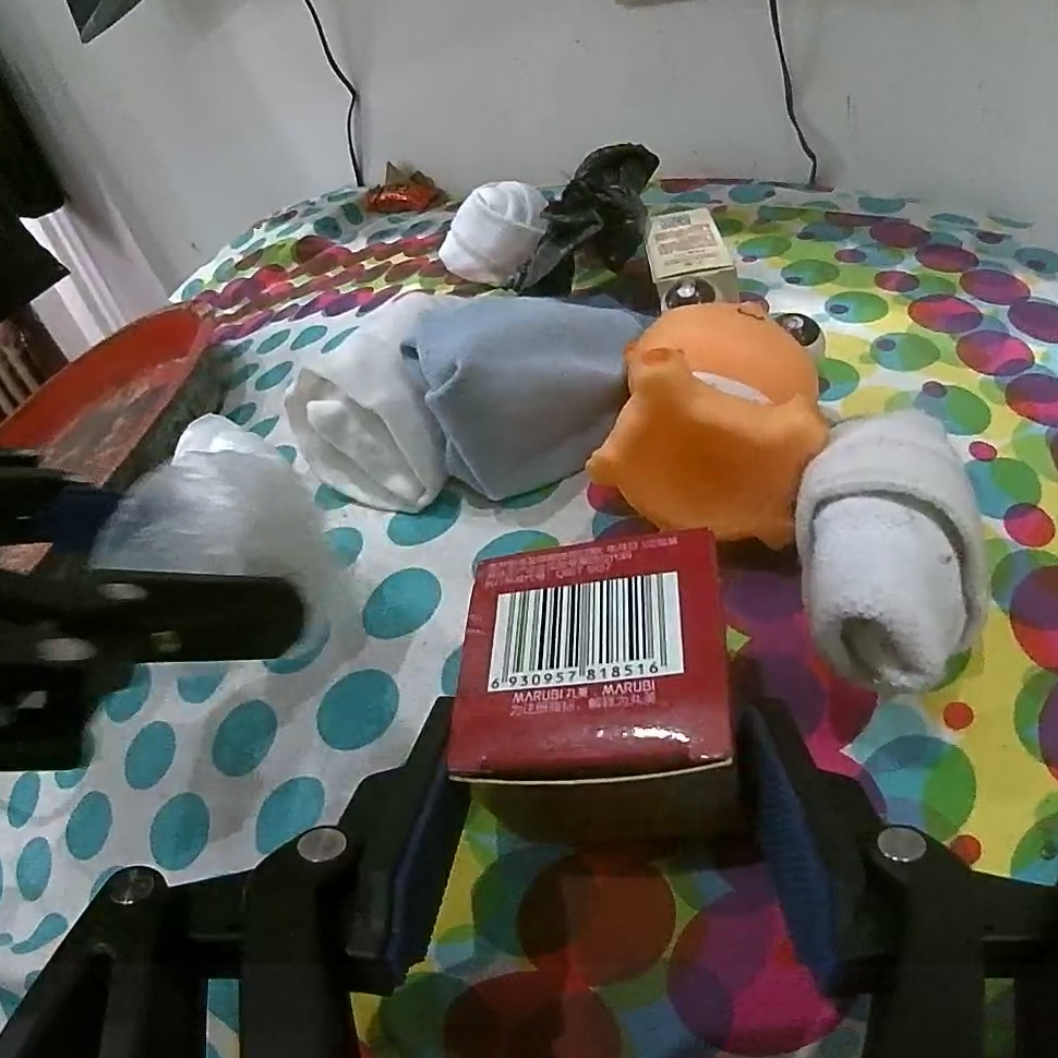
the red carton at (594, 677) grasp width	4.2 cm
